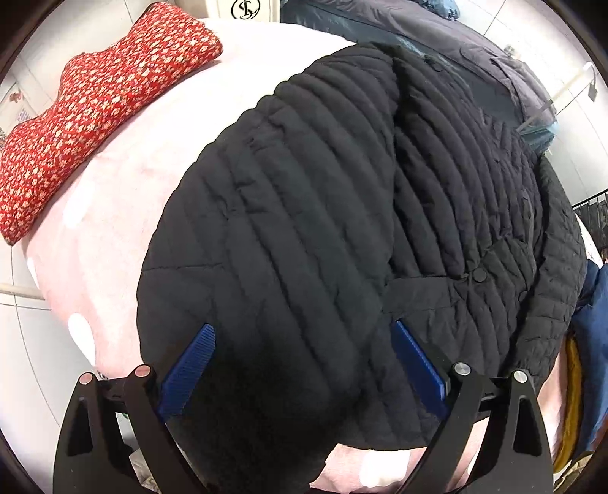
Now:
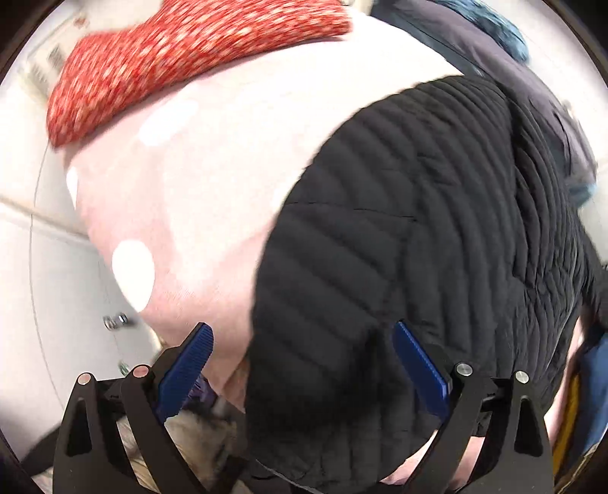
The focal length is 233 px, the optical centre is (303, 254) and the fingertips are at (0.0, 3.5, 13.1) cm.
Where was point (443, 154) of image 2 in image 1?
[263, 175]
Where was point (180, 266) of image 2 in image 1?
[104, 328]
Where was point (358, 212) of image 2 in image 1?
[180, 270]
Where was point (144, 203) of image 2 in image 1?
[76, 279]
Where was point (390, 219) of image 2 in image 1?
[201, 270]
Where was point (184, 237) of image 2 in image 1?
[101, 305]
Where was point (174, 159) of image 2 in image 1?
[85, 238]
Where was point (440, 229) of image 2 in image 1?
[241, 269]
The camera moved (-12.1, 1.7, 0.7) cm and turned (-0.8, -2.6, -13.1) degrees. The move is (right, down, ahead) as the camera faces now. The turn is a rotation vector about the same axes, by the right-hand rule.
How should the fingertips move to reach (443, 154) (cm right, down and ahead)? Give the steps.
In image 1: (263, 175)
Lens distortion: too large to triangulate
Depth by eye: about 15.0 cm
Right of the camera: about 11.3 cm
Down from the camera: about -8.0 cm
From the fingertips = (right, down, depth) - fingertips = (11.3, -8.0, 15.0) - (0.0, 3.5, 13.1) = (11.3, -11.5, 1.9) cm
Between the fingers? no
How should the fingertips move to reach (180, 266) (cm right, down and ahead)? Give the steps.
In image 1: (104, 328)
Lens distortion: too large to triangulate
Depth by eye: about 18.3 cm
Right of the camera: about -10.7 cm
Down from the camera: about 1.0 cm
From the fingertips = (right, down, depth) - fingertips = (-10.7, 1.0, 18.3) - (0.0, 3.5, 13.1) = (-10.7, -2.5, 5.2) cm
Between the fingers? no
